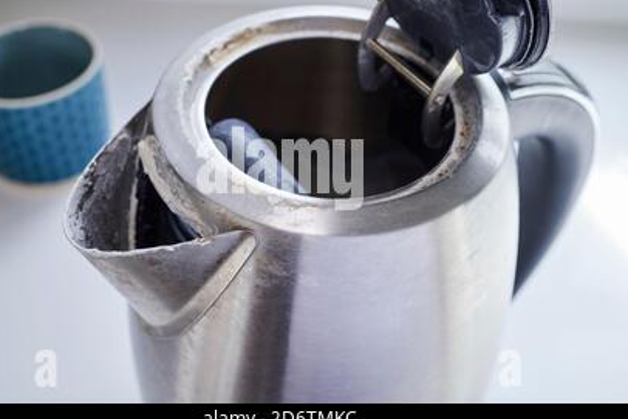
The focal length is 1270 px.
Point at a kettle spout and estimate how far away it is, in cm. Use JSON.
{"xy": [149, 240], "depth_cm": 47.3}
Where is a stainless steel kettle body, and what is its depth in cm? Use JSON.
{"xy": [327, 252], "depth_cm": 41.9}
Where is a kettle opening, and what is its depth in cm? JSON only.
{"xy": [330, 115], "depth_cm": 52.7}
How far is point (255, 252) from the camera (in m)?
0.425
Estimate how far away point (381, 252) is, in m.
0.420
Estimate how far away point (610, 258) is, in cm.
65.4
